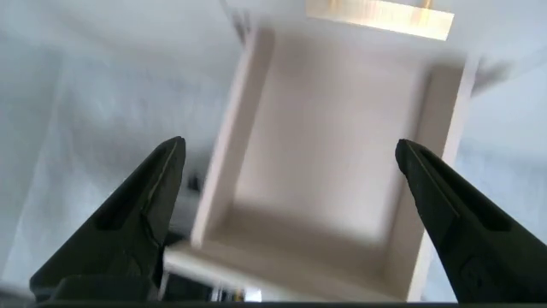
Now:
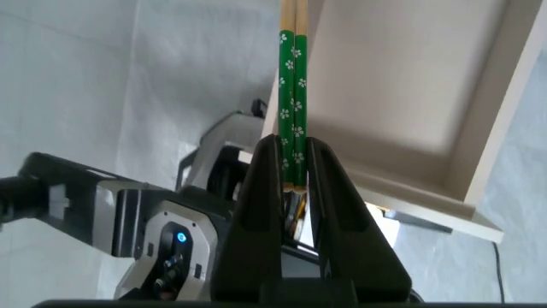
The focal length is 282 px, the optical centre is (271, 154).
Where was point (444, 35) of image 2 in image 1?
[374, 127]
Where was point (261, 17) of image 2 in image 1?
[203, 86]
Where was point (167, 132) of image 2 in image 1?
[87, 198]
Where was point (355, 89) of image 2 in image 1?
[294, 172]
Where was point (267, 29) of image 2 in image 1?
[209, 98]
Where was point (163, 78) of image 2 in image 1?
[89, 138]
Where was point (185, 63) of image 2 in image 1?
[117, 125]
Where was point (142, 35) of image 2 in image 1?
[69, 91]
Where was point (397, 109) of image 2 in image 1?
[335, 194]
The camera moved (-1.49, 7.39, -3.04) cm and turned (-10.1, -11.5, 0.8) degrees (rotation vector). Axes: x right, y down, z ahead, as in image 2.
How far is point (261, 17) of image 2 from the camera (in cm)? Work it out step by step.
Match in image 1: (203, 86)
Lens distortion: small
Corrected for the turn = (203, 86) rotated by (10.1, 11.5, -0.8) degrees = (257, 34)
Shift in y = 34 - 17 = 17 px
Pixels from centre = 34 - 154 = -120 px
Depth = (focal length · move down - pixels from centre · move ahead) / shift = (282 · 7.39 - (-120) · (-3.04)) / 17 = (2083.98 - 364.8) / 17 = 1719.18 / 17 = 101.1 cm
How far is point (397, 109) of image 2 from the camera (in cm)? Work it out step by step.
Match in image 1: (335, 194)
Lens distortion: small
Corrected for the turn = (335, 194) rotated by (10.1, 11.5, -0.8) degrees = (398, 144)
Shift in y = 144 - 109 = 35 px
Pixels from centre = 144 - 154 = -10 px
Depth = (focal length · move down - pixels from centre · move ahead) / shift = (282 · 7.39 - (-10) · (-3.04)) / 35 = (2083.98 - 30.4) / 35 = 2053.58 / 35 = 58.7 cm
